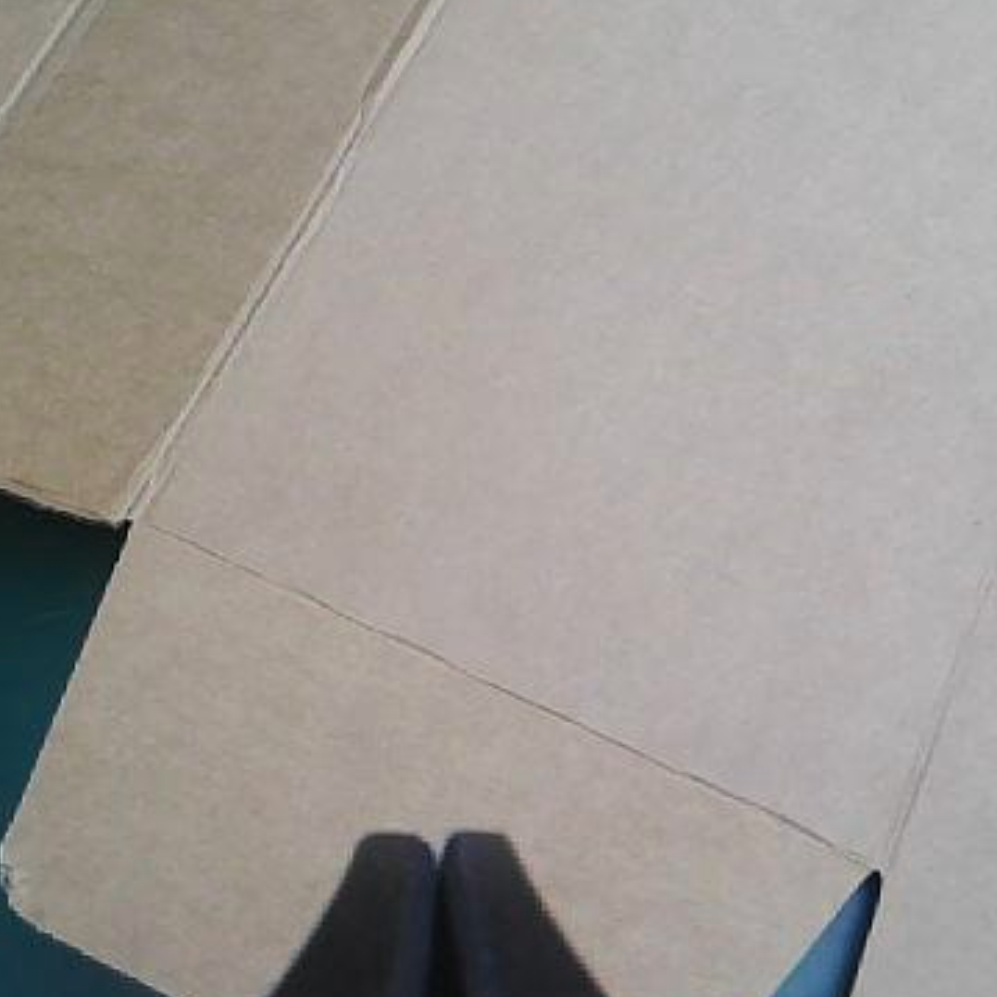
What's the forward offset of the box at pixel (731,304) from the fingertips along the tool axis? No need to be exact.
23cm.

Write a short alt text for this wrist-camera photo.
Gripper over creased, flattened cardboard

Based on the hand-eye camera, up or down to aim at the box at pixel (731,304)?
Up.

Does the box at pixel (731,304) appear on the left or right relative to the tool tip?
Right.

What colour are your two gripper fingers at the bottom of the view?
They are black.

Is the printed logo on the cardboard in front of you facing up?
There is no printed logo in view; the visible cardboard is plain.

